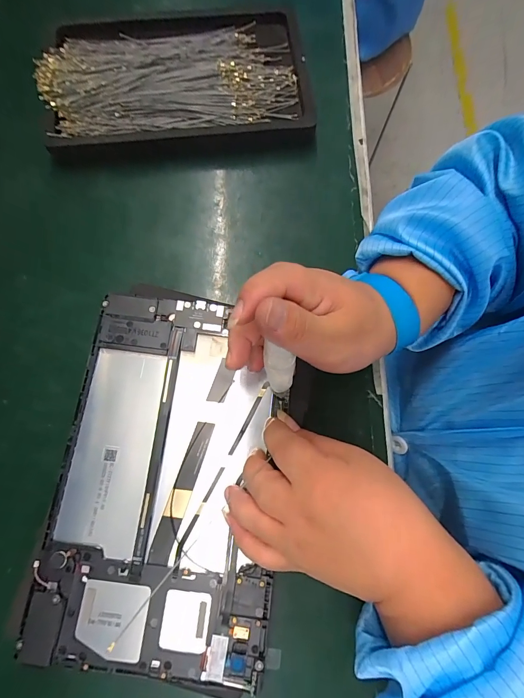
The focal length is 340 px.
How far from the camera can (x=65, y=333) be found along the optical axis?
28.4cm

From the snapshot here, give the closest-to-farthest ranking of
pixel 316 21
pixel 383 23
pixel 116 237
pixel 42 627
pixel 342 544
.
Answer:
pixel 342 544, pixel 42 627, pixel 116 237, pixel 316 21, pixel 383 23

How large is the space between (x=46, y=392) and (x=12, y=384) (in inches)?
1.14

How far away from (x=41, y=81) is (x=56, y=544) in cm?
39.3

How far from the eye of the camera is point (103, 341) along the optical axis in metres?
0.26

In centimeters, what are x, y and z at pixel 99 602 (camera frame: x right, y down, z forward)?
(-10.2, 15.9, 21.5)

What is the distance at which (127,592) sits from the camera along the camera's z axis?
21.7 centimetres

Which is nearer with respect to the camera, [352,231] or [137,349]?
[137,349]

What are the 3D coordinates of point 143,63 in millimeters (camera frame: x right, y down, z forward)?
(-114, -276, 335)

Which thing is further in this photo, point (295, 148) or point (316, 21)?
point (316, 21)

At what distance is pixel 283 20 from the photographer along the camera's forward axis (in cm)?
36.5

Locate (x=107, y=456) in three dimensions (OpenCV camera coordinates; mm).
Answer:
(-107, 75, 238)

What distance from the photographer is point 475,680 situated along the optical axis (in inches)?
5.73

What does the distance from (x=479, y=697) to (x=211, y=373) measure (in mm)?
213

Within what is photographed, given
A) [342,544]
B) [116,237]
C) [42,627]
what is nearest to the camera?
[342,544]

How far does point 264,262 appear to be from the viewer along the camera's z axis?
12.15 inches

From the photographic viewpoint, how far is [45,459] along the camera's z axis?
25.5 centimetres

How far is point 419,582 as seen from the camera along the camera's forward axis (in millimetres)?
166

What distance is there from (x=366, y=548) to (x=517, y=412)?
126 millimetres

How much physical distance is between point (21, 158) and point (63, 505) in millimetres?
300

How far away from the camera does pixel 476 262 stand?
20.9 cm

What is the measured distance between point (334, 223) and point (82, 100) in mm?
261

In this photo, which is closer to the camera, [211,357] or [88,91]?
[211,357]
